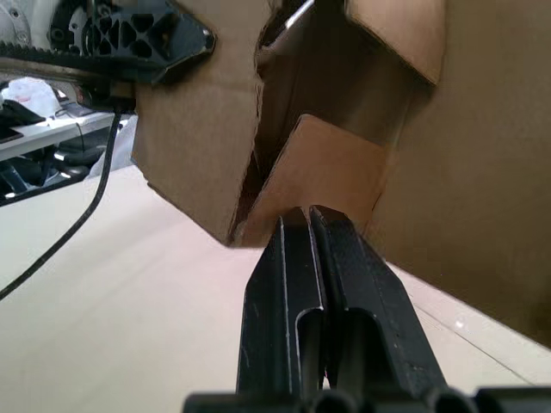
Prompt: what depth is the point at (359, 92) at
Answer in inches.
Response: 4.9

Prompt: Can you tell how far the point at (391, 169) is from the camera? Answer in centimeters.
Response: 11.6

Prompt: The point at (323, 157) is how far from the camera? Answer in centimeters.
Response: 10.3

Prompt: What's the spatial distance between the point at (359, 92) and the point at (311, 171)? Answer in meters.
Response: 0.043

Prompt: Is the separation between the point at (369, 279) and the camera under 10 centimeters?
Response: yep

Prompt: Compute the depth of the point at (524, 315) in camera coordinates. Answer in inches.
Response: 3.4

